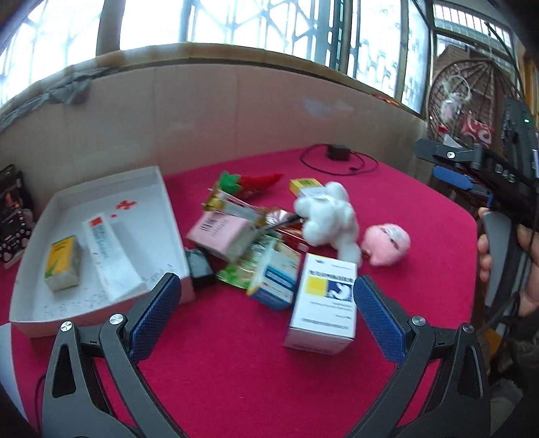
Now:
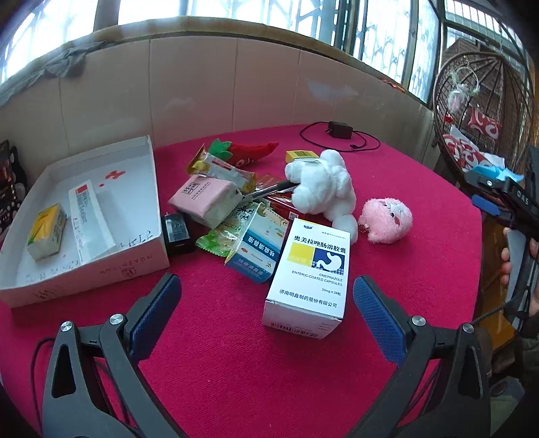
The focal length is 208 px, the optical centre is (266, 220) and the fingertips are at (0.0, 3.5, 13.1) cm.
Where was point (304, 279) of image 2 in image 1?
[320, 307]
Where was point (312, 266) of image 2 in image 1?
[326, 296]
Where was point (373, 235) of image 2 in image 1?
[375, 259]
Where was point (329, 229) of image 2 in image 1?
[338, 261]
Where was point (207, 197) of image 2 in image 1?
[226, 234]
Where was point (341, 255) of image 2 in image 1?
[349, 285]
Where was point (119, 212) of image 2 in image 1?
[138, 246]
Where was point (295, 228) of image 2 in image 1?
[309, 263]
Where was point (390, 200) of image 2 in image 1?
[390, 226]
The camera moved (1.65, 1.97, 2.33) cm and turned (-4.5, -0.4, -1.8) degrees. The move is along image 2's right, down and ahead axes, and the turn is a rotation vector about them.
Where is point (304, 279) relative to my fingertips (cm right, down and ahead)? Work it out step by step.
Same point in image 1: (320, 307)
Lens distortion: too large to triangulate
Estimated depth ≈ 13.1 cm
Right of the camera = (x − centre x) × depth / focal length = (304 − 266) × 13.1 / 208 = 2.4 cm
Down from the camera = (y − centre y) × depth / focal length = (279 − 220) × 13.1 / 208 = 3.7 cm
Offset = (right, down, depth) − fingertips = (2.4, 3.7, 13.1) − (0.0, 3.5, 13.1) = (2.4, 0.2, 0.0) cm
If I closed now, would that point be between the fingertips? maybe
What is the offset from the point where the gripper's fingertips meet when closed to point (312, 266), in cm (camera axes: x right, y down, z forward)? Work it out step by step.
Same point in image 1: (326, 296)
Lens distortion: too large to triangulate
Estimated depth ≈ 13.9 cm
Right of the camera ≈ 3.2 cm
Down from the camera ≈ 3.2 cm
Offset = (right, down, depth) − fingertips = (3.2, 3.2, 13.9) − (0.0, 3.5, 13.1) = (3.2, -0.3, 0.8) cm
If I closed now, would that point be between the fingertips? maybe
